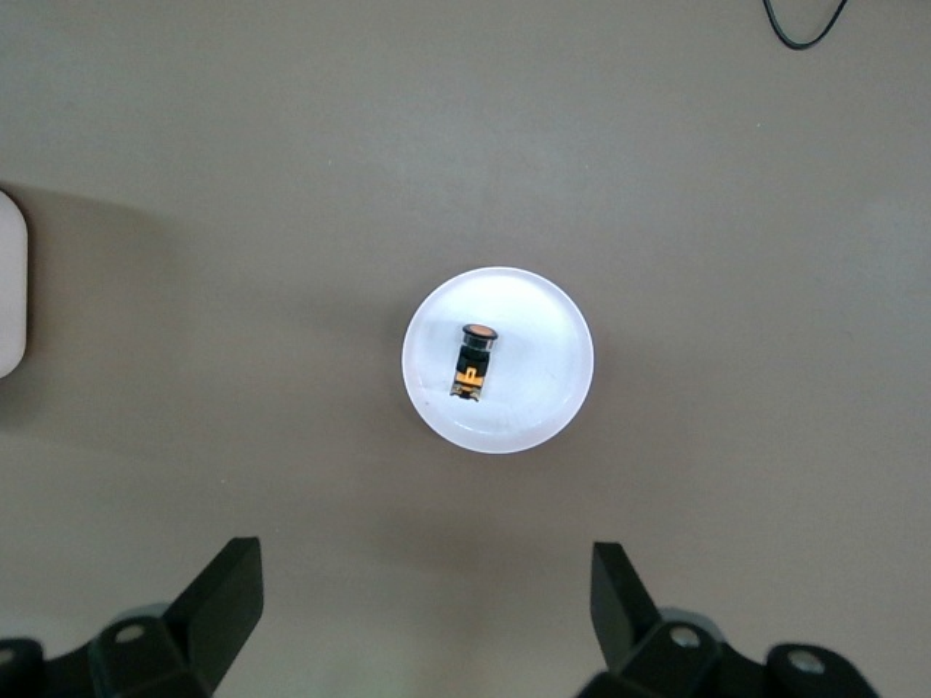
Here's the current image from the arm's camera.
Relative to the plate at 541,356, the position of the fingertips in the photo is lower.
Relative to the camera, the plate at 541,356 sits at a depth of 0.558 m.
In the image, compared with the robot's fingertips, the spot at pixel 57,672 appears lower.
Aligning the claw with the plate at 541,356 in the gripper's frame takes 0.086 m to the right and 0.008 m up.
